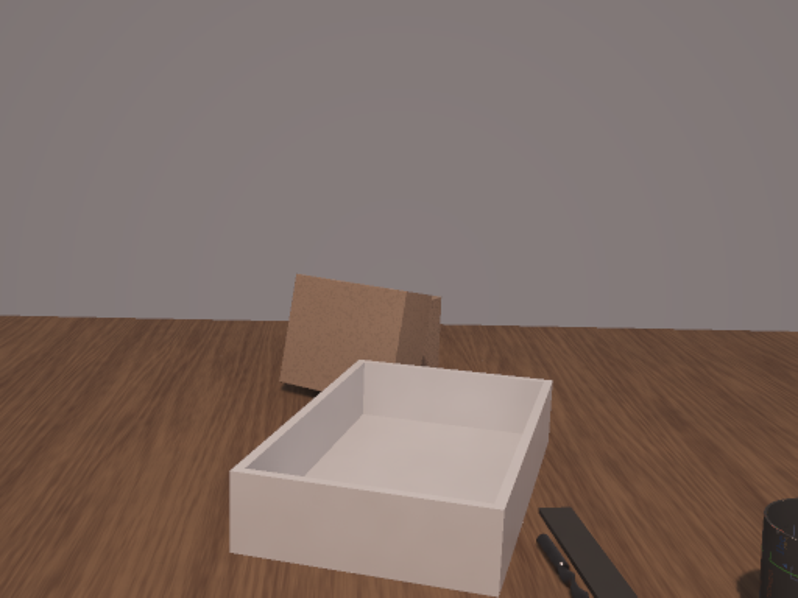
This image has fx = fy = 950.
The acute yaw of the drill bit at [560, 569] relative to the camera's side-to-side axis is 80°.
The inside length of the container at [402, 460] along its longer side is 22.6 cm.
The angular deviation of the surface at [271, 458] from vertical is 1°.
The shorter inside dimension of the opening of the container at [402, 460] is 13.9 cm.
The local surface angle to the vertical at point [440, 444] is 90°.
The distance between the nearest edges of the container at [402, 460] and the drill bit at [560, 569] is 1.2 cm.
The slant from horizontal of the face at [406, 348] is 89°.
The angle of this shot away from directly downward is 78°.
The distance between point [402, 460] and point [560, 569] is 17.0 cm.
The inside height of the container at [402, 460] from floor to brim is 4.2 cm.
